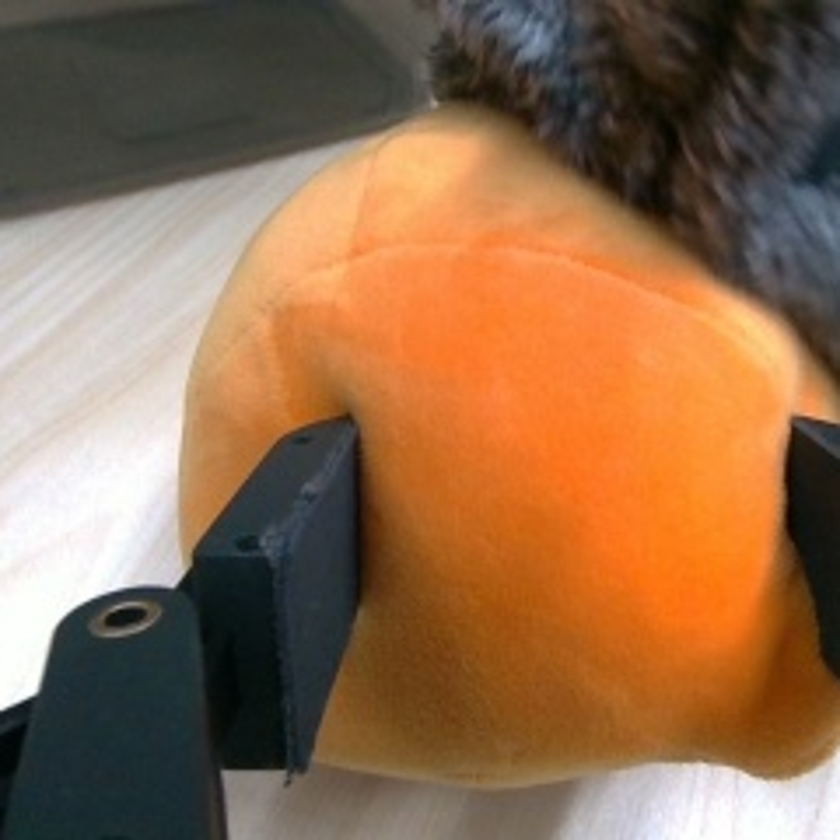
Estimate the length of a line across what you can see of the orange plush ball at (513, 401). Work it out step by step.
Actual size ≈ 8.0 cm
Edge pixels: (510, 123), (518, 781)
Size in the image = √((518 − 510)² + (781 − 123)²) = 658 px
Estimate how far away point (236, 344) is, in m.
0.094
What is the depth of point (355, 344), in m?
0.087
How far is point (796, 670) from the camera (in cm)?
8.6
